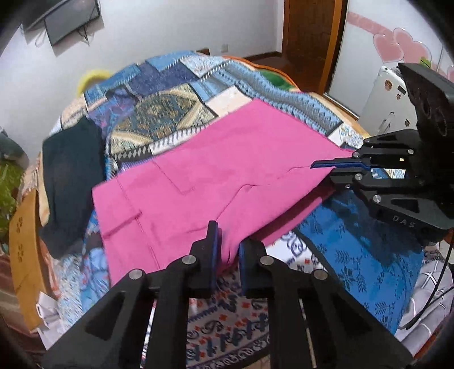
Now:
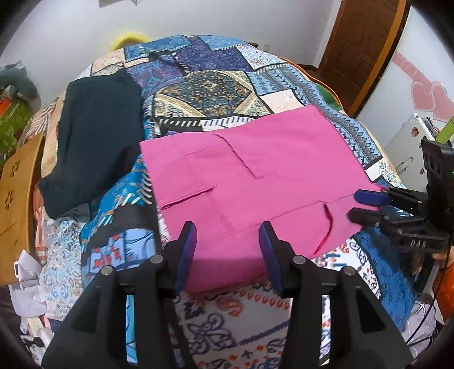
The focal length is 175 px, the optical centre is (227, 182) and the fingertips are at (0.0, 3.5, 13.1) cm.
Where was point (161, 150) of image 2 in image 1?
[106, 190]
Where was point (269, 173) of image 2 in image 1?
[198, 183]
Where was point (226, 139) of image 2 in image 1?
[159, 163]
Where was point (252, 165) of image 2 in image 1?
[179, 181]
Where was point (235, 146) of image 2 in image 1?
[167, 167]
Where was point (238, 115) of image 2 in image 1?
[182, 130]
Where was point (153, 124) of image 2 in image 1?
[112, 160]
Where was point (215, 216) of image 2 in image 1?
[144, 236]
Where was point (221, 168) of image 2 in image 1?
[152, 192]
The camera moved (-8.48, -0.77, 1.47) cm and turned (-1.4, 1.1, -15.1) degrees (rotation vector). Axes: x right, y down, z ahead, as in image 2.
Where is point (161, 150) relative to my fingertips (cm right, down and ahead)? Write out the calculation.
Match in image 1: (106, 190)
Lens distortion: too large to triangulate
Depth by eye ≈ 18.0 cm
Right of the camera ≈ -7.2 cm
Down from the camera ≈ -3.6 cm
Offset = (right, down, depth) - fingertips = (-7.2, -3.6, 18.0) - (0.0, 3.5, 13.1) = (-7.2, -7.1, 4.9) cm
Between the fingers? no
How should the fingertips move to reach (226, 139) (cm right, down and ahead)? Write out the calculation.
Match in image 1: (159, 163)
Lens distortion: small
Corrected for the turn = (159, 163) rotated by (1.4, -1.1, 15.1) degrees = (163, 141)
Shift in x = 163 - 226 = -63 px
Pixels from centre = 163 - 227 = -64 px
Depth = (focal length · move right - pixels from centre · move ahead) / shift = (175 · (-8.48) - (-64) · 1.47) / (-63) = (-1484 - (-94.08)) / (-63) = -1389.92 / (-63) = 22.1 cm
Right of the camera ≈ -0.1 cm
Down from the camera ≈ -5.6 cm
Offset = (right, down, depth) - fingertips = (-0.1, -5.6, 22.1) - (0.0, 3.5, 13.1) = (-0.1, -9.1, 9.0) cm
Between the fingers? no
